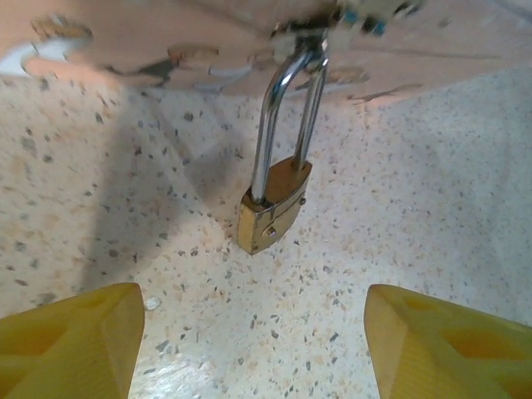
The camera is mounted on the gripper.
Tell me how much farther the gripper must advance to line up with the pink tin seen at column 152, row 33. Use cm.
About 2.0 centimeters.
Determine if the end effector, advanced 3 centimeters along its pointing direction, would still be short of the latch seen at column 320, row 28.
No.
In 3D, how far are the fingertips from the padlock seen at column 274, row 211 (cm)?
Looks like 3.4 centimeters.
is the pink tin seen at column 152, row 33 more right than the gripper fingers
No.
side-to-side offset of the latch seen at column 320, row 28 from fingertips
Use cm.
Just about 1.4 centimeters right.
